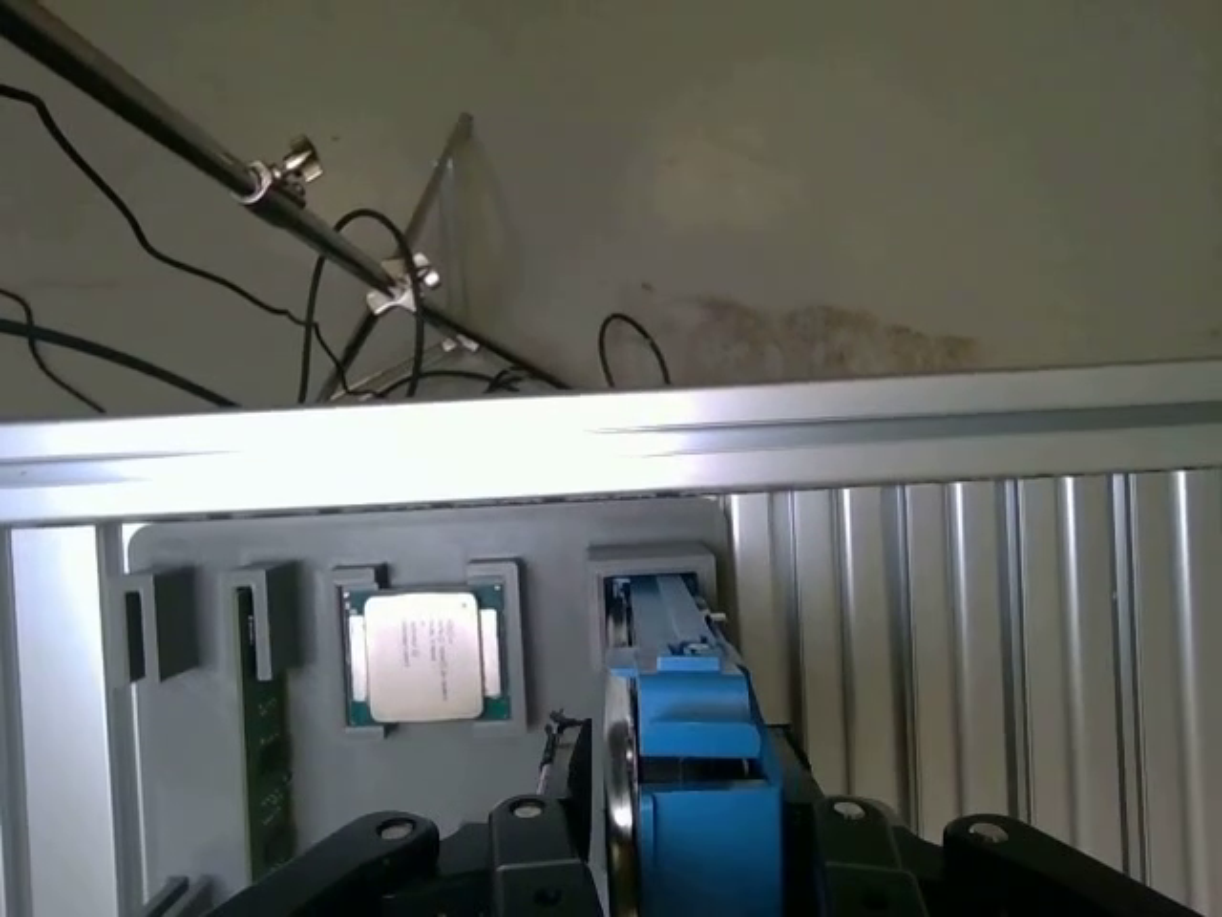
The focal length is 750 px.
From the image, the width of the square silver processor chip is estimated at 37 millimetres.
